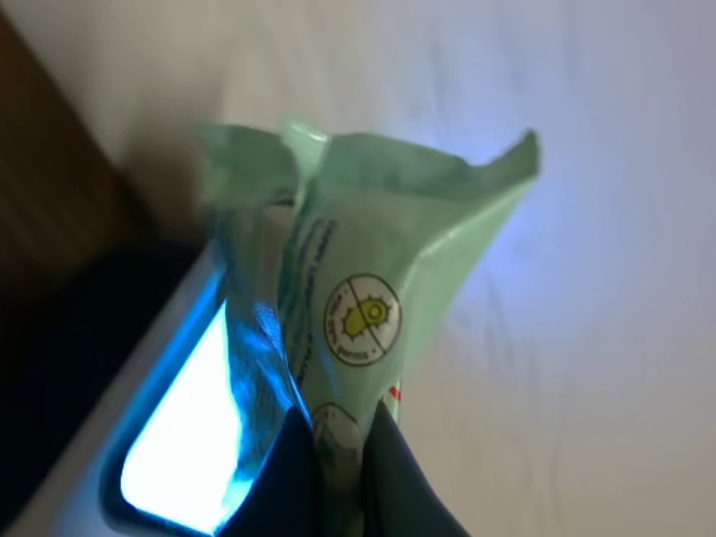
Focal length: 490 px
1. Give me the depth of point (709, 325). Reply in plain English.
Estimated at 9 inches.
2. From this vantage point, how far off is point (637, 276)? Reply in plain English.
Looks like 8 inches.
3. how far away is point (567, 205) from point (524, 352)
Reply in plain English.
Straight line: 4 inches.
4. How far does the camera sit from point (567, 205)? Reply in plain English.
About 8 inches from the camera.
